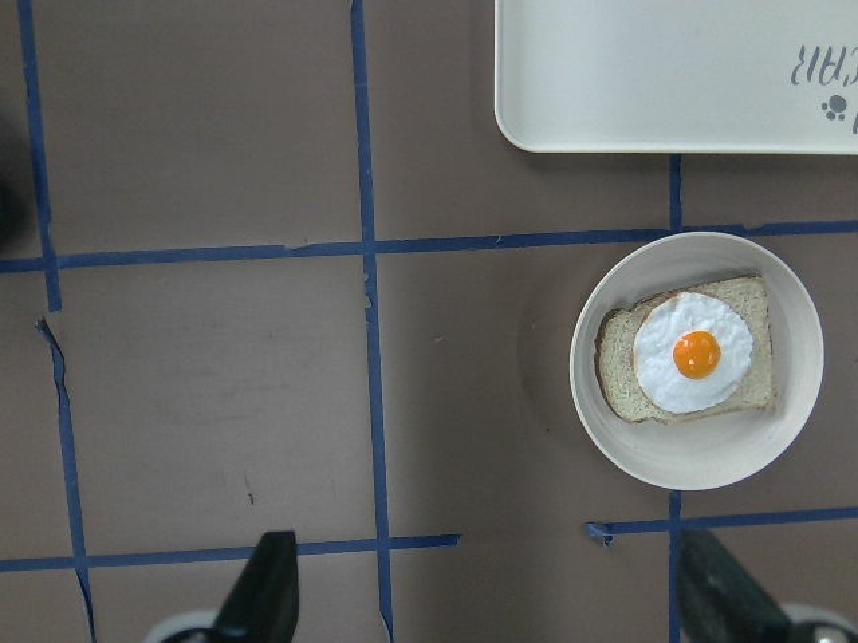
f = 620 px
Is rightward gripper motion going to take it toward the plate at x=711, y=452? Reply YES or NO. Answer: YES
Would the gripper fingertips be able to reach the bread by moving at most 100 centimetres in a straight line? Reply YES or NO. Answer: YES
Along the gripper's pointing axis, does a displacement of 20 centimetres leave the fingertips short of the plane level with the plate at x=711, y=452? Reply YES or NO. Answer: YES
